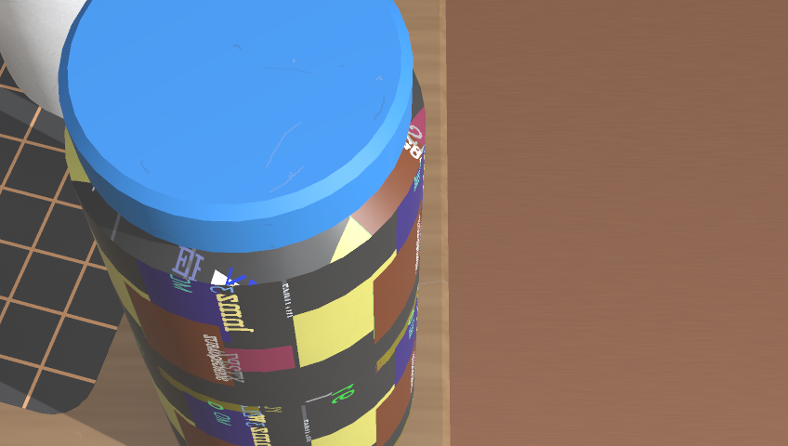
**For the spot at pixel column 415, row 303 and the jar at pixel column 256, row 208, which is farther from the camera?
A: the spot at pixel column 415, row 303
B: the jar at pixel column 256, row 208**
A: the spot at pixel column 415, row 303

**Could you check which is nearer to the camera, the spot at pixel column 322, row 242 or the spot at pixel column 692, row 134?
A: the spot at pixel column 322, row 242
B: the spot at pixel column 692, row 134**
A: the spot at pixel column 322, row 242

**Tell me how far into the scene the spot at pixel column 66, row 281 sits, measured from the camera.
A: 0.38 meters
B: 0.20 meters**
A: 0.38 meters

